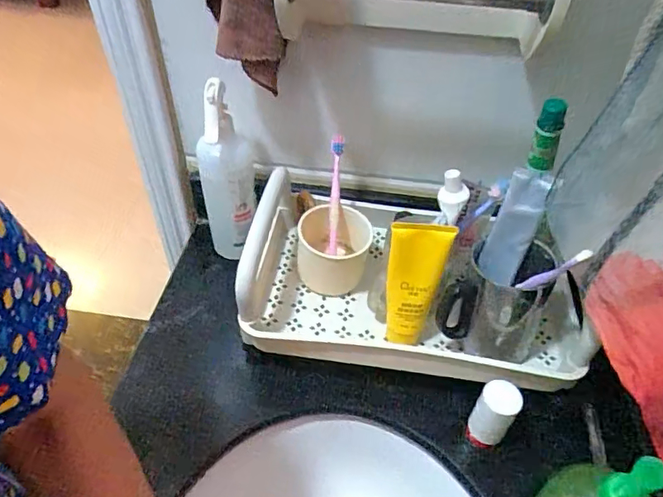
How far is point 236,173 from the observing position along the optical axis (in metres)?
0.573

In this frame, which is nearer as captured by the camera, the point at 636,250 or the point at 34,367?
the point at 34,367

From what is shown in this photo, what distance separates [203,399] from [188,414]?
0.074 ft

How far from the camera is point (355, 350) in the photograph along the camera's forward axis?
50.7cm

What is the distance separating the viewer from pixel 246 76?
20.85 inches

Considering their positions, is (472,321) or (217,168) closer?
(472,321)

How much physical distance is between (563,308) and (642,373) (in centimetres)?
21.8

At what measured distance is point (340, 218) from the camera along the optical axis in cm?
60.6

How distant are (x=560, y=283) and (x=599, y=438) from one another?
6.54 inches

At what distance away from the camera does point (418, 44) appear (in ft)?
1.696

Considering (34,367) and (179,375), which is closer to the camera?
(34,367)

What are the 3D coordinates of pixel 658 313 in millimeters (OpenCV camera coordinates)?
(229, 45, 349)

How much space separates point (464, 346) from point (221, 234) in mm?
324

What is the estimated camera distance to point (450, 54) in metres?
0.527

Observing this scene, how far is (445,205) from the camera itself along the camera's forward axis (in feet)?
1.597

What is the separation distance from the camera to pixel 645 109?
365 mm

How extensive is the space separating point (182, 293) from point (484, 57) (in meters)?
0.450

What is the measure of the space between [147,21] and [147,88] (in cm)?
7.8

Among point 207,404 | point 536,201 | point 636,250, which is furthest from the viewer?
point 207,404

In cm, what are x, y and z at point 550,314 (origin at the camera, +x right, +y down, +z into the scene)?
(24.8, 7.5, 56.4)

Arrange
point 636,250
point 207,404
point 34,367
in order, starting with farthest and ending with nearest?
point 207,404
point 636,250
point 34,367

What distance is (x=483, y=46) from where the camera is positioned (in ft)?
1.675

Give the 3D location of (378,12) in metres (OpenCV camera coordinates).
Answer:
(0.044, -0.222, 0.470)
